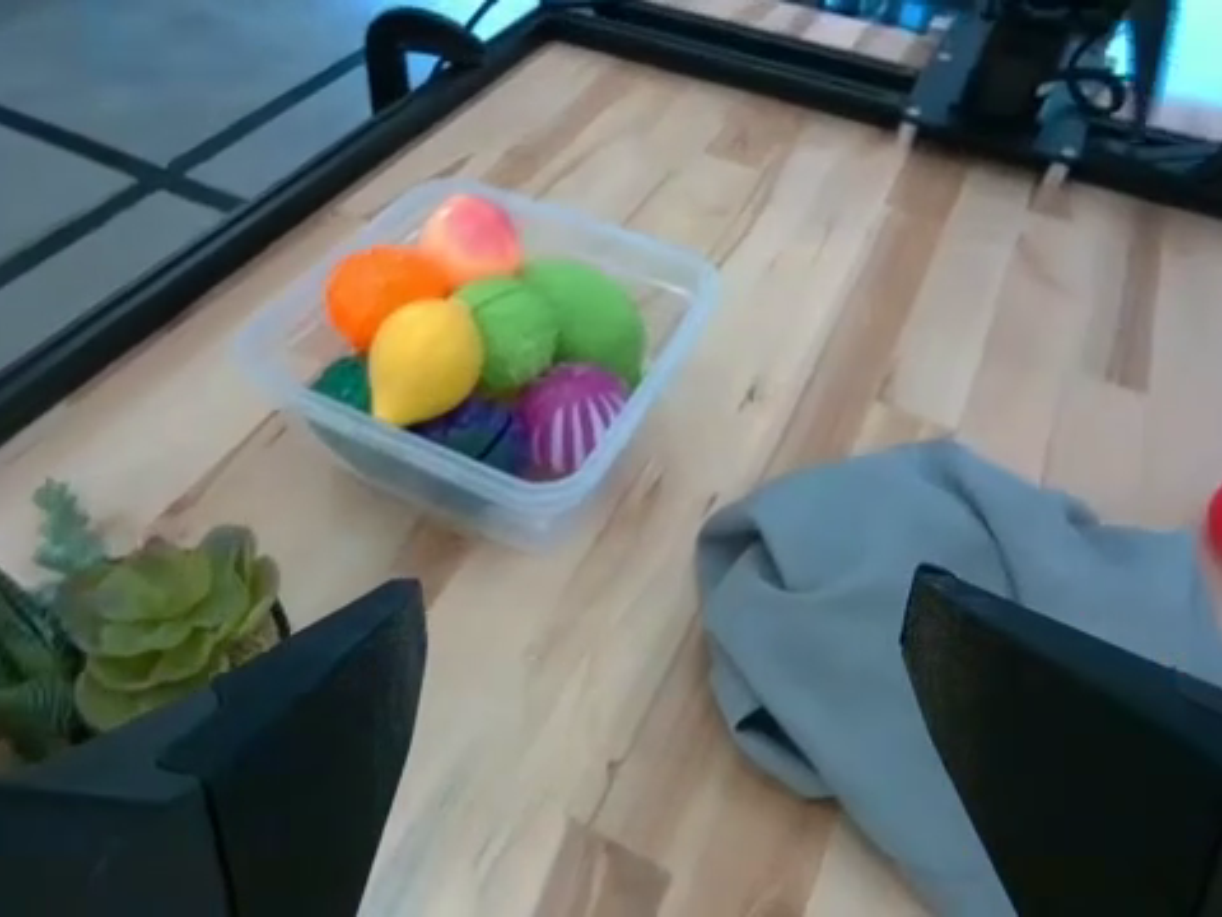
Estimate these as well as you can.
the yellow lemon measured width	0.046 m
the grey cloth depth	0.309 m
depth to the yellow lemon	0.321 m
